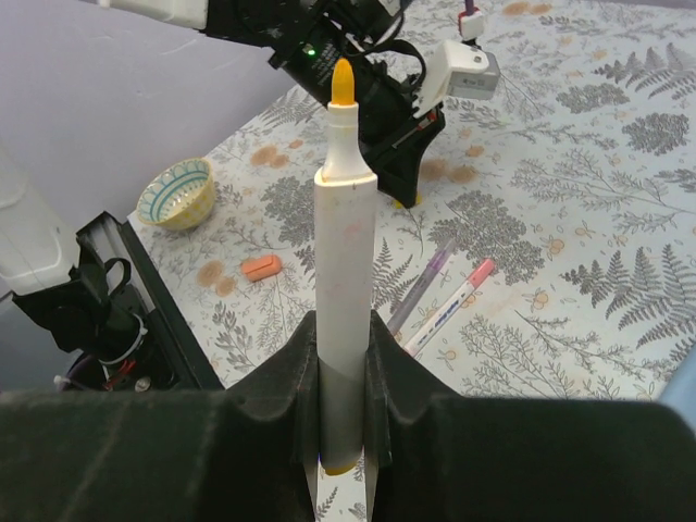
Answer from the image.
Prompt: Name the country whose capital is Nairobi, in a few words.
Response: Kenya

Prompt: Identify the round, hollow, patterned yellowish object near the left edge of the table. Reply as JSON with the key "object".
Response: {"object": "bowl"}

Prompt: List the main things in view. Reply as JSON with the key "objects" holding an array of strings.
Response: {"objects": ["white marker with an orange-yellow tip", "purple pen", "white pen with a pink cap", "small orange block", "patterned bowl", "plant-print tablecloth", "black and white robot arms", "black gripper fingers", "grey wall"]}

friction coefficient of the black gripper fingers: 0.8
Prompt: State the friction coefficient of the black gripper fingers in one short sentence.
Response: The black gripper fingers have a friction coefficient of 0.8.

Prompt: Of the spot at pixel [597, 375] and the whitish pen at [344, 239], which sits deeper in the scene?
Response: the spot at pixel [597, 375]

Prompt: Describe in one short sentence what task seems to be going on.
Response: A robot seems to be picking up markers from a table.

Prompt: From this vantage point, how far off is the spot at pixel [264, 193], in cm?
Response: around 60.1 cm

